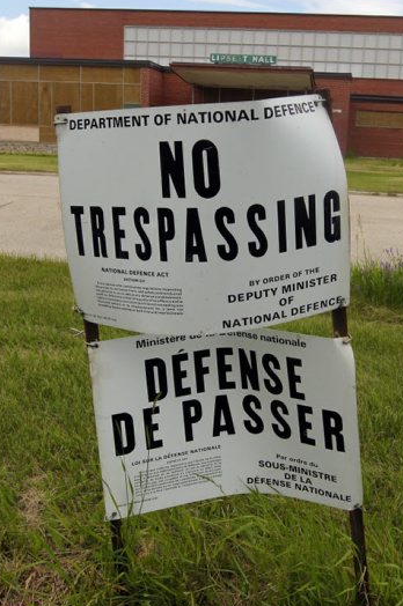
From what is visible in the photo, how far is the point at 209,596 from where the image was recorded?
2288mm

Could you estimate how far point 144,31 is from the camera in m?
59.4

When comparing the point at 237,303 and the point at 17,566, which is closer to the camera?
the point at 237,303

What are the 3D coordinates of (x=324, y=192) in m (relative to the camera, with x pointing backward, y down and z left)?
(-2.00, -0.30, -0.34)

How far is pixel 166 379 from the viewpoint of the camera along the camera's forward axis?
2.25 meters

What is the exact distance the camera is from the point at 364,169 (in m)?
32.5

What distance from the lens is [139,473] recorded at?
2261mm

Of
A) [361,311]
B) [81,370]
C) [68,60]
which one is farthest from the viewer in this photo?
[68,60]

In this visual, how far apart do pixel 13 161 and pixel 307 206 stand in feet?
94.4

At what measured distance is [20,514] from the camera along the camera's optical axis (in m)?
2.79

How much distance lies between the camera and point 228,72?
131 feet

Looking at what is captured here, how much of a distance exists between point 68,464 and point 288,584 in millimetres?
1212

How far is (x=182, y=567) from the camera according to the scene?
2.36 meters

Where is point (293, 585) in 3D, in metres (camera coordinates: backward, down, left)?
(-2.25, 0.85, -0.28)

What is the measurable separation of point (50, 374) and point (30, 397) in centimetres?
33

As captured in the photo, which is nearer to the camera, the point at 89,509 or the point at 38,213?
the point at 89,509

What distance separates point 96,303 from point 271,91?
45.7m

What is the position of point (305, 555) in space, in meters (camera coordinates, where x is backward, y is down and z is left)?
(-2.31, 0.78, -0.32)

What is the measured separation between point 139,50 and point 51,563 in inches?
2423

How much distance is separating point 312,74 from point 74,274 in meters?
39.6

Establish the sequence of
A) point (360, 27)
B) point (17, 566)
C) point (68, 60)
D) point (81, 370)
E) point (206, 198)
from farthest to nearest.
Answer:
point (360, 27)
point (68, 60)
point (81, 370)
point (17, 566)
point (206, 198)

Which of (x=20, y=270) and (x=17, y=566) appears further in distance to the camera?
(x=20, y=270)

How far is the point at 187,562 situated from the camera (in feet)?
7.75
